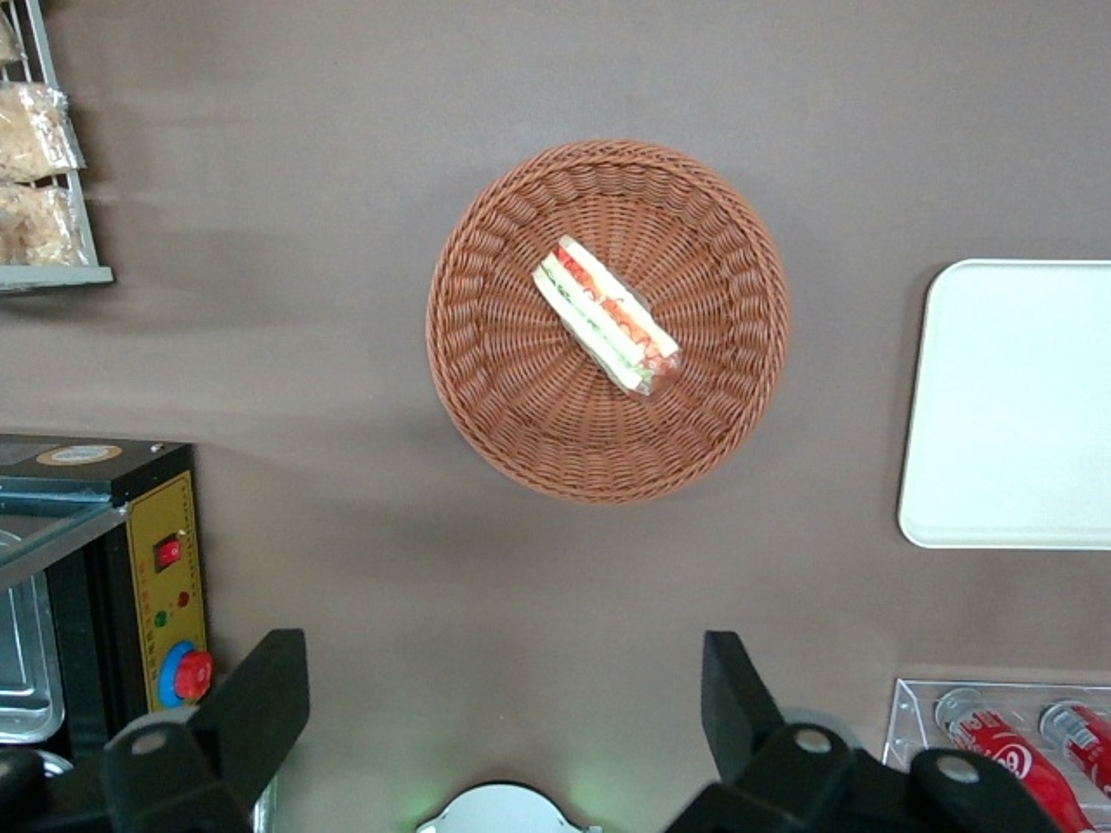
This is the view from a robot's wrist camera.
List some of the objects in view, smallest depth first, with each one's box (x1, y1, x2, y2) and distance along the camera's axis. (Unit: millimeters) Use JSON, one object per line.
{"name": "wrapped bread", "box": [533, 236, 682, 397], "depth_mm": 497}
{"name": "black yellow toaster oven", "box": [0, 434, 214, 762], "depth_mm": 532}
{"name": "wrapped bread", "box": [0, 184, 89, 266], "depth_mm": 543}
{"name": "gray metal rack", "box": [0, 0, 115, 293], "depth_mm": 548}
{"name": "brown wicker basket", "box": [427, 141, 788, 503], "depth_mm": 594}
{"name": "white tray", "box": [899, 260, 1111, 550], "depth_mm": 613}
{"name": "red soda can", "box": [936, 687, 1095, 833], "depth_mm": 665}
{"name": "clear plastic container", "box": [884, 679, 1111, 831], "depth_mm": 683}

